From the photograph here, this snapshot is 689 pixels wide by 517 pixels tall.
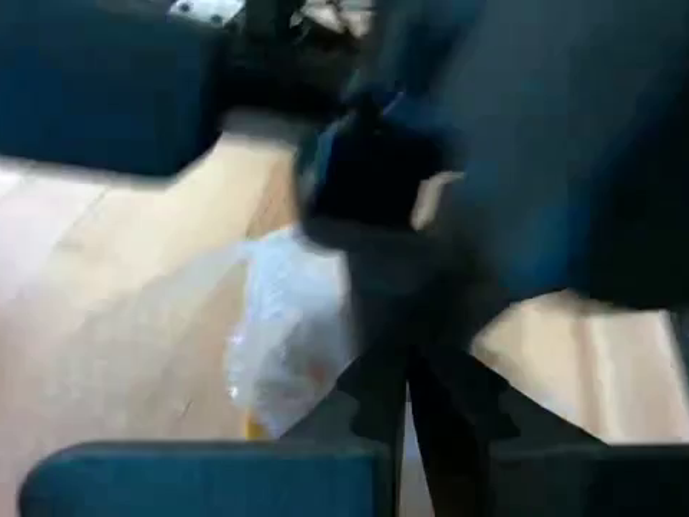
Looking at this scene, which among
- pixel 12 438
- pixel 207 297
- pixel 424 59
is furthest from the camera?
pixel 207 297

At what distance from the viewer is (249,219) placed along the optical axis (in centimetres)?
30.3

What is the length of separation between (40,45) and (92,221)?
217 millimetres

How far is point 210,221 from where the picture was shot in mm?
295

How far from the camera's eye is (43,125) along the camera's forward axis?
8.6 centimetres

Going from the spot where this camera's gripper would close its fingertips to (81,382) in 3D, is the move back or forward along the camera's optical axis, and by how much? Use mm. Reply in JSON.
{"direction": "forward", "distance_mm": 109}

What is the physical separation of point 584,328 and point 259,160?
253 mm

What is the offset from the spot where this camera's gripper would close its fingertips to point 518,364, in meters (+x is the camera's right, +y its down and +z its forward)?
(0.089, 0.043, 0.163)

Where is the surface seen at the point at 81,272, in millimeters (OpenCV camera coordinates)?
(-142, 7, 255)

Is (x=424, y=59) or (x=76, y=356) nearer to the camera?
(x=424, y=59)

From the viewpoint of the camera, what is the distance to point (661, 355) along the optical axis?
0.296 m

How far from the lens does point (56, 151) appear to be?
8.7 centimetres

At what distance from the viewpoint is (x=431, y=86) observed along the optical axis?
0.093 metres

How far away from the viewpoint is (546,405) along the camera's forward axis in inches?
10.16

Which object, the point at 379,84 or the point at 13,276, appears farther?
the point at 13,276

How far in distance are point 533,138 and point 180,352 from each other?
215mm

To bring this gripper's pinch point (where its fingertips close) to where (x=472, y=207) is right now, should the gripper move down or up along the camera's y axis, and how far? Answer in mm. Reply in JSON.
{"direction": "up", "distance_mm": 29}

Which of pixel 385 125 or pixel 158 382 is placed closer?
pixel 385 125

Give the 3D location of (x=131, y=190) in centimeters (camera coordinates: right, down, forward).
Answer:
(-13.4, -4.3, 29.9)

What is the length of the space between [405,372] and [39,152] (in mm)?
77

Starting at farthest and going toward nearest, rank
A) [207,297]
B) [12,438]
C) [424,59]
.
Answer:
[207,297], [12,438], [424,59]

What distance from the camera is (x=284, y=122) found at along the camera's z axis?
11.7cm

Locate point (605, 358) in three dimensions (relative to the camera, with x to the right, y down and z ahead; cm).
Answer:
(16.5, 6.3, 28.6)

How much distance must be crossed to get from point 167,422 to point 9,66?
17.2 centimetres

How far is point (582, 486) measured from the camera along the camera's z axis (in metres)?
0.037

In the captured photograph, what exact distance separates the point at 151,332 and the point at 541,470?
230 millimetres

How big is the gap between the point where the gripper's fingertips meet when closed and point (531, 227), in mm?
54
